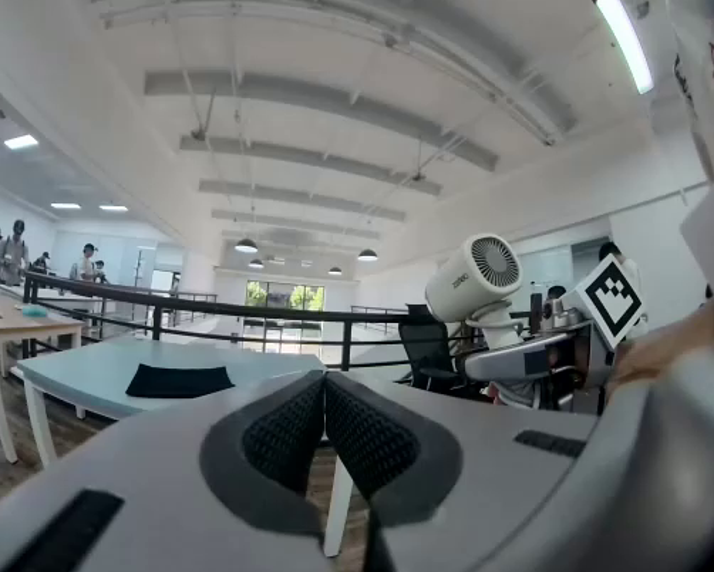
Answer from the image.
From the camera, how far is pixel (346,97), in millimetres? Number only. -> 2287
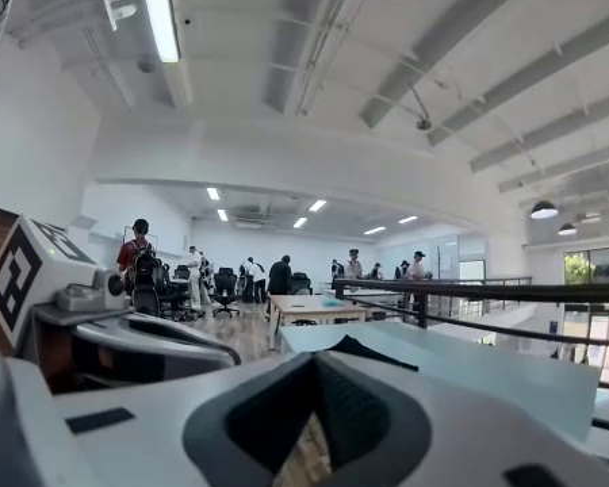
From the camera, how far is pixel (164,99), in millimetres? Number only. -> 2406
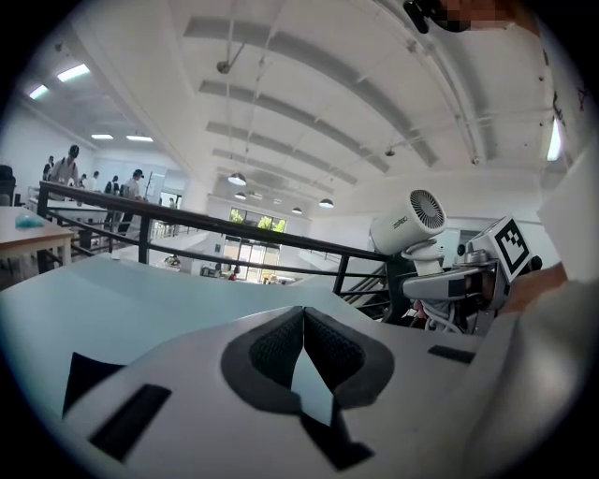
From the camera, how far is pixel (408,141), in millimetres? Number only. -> 2299
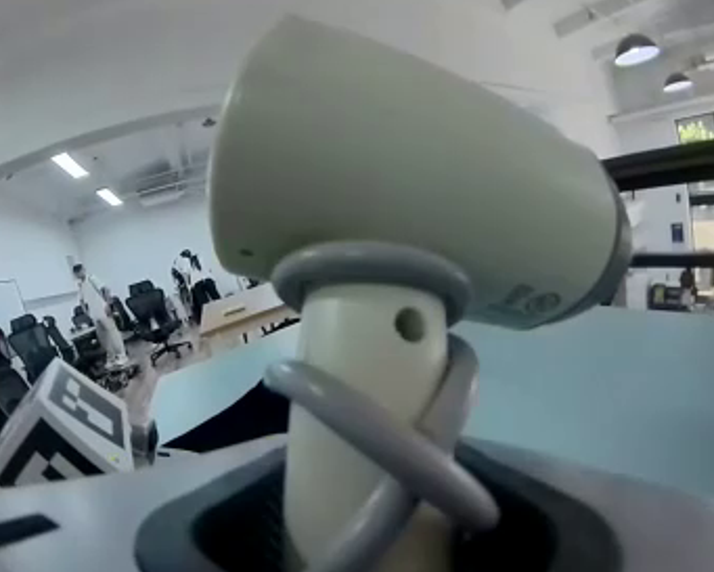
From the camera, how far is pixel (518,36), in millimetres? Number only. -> 3595
